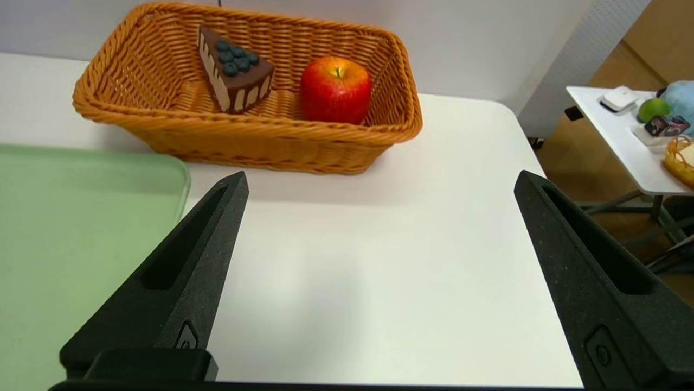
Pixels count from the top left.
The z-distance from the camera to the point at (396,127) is 12 inches.
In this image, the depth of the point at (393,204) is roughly 15 inches.
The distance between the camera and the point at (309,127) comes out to 12 inches.
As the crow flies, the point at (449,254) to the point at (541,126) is 57 inches.
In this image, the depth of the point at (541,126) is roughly 60 inches.
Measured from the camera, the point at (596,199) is 63 inches away.
